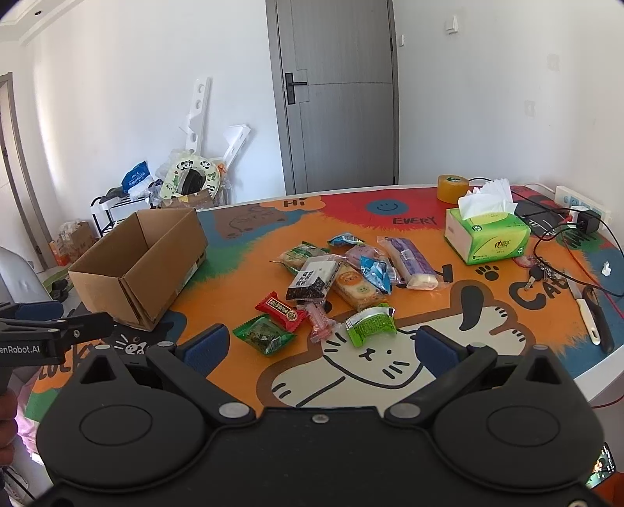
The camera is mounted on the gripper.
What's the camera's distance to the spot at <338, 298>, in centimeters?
39.1

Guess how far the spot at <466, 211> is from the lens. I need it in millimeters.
428

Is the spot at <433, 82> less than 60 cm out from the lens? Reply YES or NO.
NO.

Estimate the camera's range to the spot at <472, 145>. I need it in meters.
1.072

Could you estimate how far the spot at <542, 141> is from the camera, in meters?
0.654

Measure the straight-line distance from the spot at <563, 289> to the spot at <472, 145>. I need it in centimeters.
94.0

